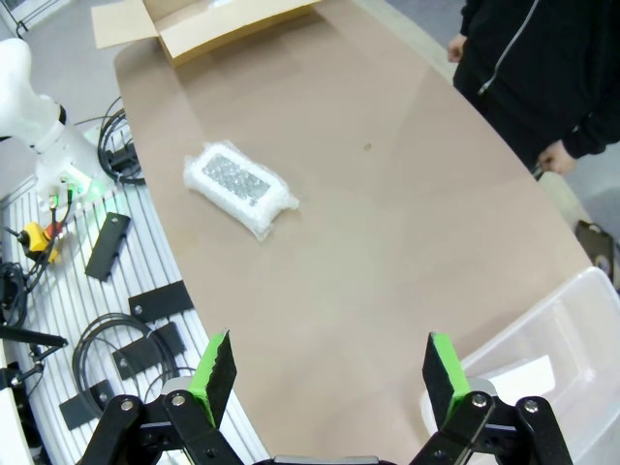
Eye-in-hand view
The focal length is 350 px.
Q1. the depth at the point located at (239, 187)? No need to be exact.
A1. about 51 centimetres

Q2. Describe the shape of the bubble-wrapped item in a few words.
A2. roughly rectangular block

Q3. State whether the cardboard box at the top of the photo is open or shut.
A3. open

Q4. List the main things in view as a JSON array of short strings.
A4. ["bubble-wrapped package", "brown table", "cardboard box", "clear plastic bin", "white robot arm", "black and green gripper fingers", "black cables", "person in dark clothing"]

